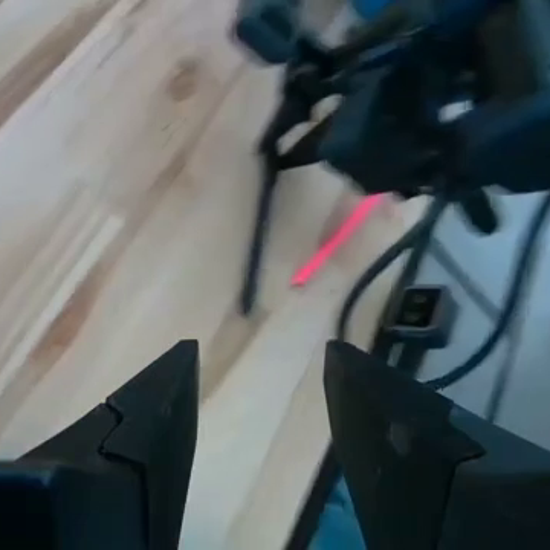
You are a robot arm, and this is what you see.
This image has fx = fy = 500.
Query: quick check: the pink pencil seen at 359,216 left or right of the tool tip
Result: Right.
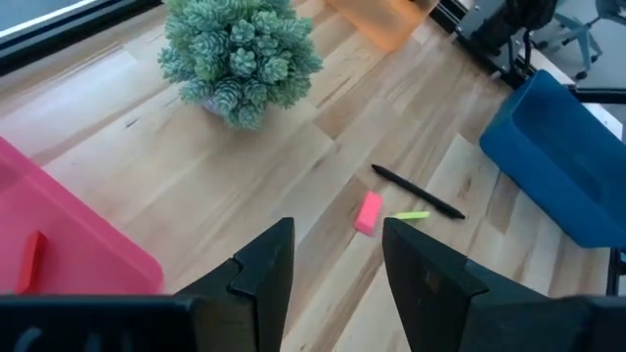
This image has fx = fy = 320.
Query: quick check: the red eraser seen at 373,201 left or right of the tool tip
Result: Right.
